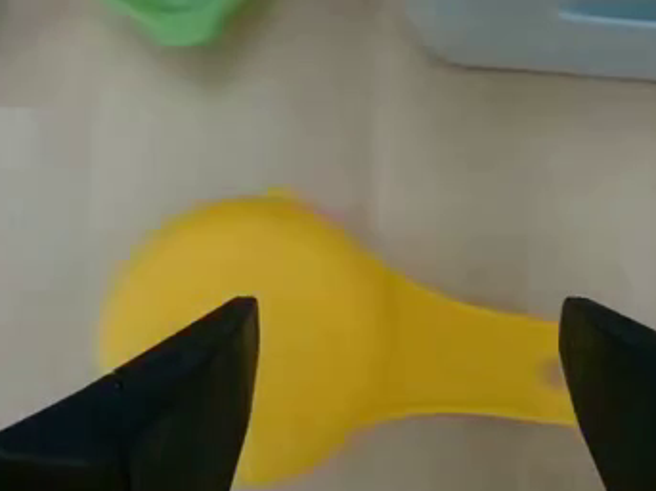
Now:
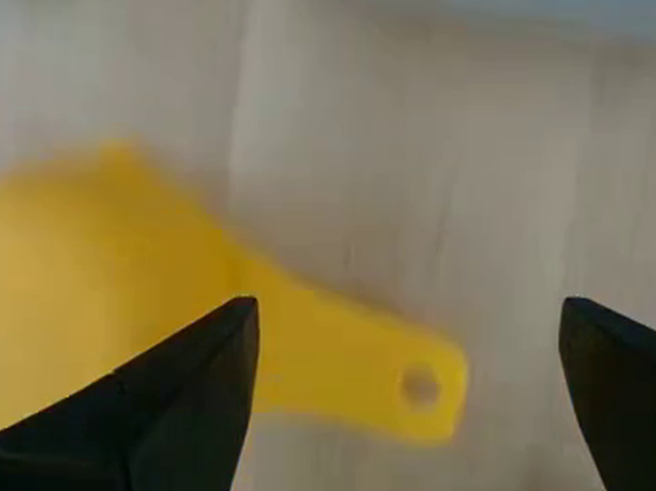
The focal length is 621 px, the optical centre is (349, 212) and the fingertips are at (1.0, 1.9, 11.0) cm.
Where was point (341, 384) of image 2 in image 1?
[483, 375]
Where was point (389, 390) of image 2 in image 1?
[530, 380]
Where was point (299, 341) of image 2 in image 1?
[442, 341]
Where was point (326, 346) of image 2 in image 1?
[466, 344]
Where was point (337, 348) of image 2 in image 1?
[476, 344]
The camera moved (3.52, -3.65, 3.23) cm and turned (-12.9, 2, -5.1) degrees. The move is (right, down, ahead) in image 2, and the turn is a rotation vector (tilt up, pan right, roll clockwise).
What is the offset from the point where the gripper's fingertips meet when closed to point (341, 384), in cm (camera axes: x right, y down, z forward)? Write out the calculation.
Match in image 1: (483, 375)
Lens distortion: small
Without the rotation = (483, 375) rotated by (12.9, -2, 5.1) degrees = (448, 241)
Shift in y = 241 − 384 = -143 px
Pixels from centre = 241 − 212 = 29 px
Depth = (focal length × move down − pixels from centre × move ahead) / shift = (621 × (-3.65) − 29 × 3.23) / (-143) = (-2266.65 − 93.67) / (-143) = -2360.32 / (-143) = 16.5 cm
Right of the camera = (x − centre x) × depth / focal length = (341 − 349) × 16.5 / 621 = -0.2 cm
Down from the camera = (y − centre y) × depth / focal length = (384 − 212) × 16.5 / 621 = 4.6 cm
Offset = (right, down, depth) − fingertips = (-0.2, 4.6, 16.5) − (1.0, 1.9, 11.0) = (-1.2, 2.7, 5.5) cm
Between the fingers? no
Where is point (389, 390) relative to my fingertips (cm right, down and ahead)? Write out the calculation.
Match in image 1: (530, 380)
Lens distortion: small
Without the rotation = (530, 380) rotated by (12.9, -2, 5.1) degrees = (492, 249)
Shift in y = 249 − 390 = -141 px
Pixels from centre = 249 − 212 = 37 px
Depth = (focal length × move down − pixels from centre × move ahead) / shift = (621 × (-3.65) − 37 × 3.23) / (-141) = (-2266.65 − 119.51) / (-141) = -2386.16 / (-141) = 16.9 cm
Right of the camera = (x − centre x) × depth / focal length = (389 − 349) × 16.9 / 621 = 1.1 cm
Down from the camera = (y − centre y) × depth / focal length = (390 − 212) × 16.9 / 621 = 4.8 cm
Offset = (right, down, depth) − fingertips = (1.1, 4.8, 16.9) − (1.0, 1.9, 11.0) = (0.1, 2.9, 5.9) cm
Between the fingers? no
